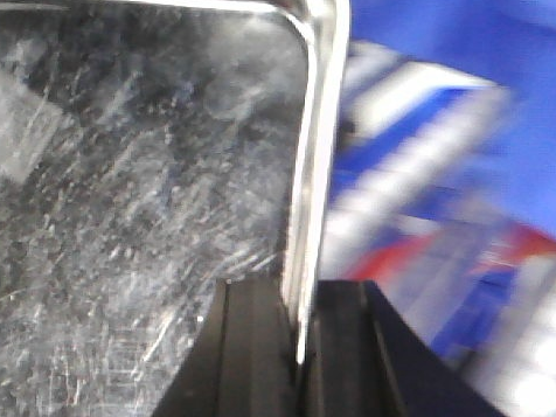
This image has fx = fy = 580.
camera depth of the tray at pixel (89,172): 183 millimeters.
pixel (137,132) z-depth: 184 millimeters.
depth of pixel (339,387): 91 millimeters.
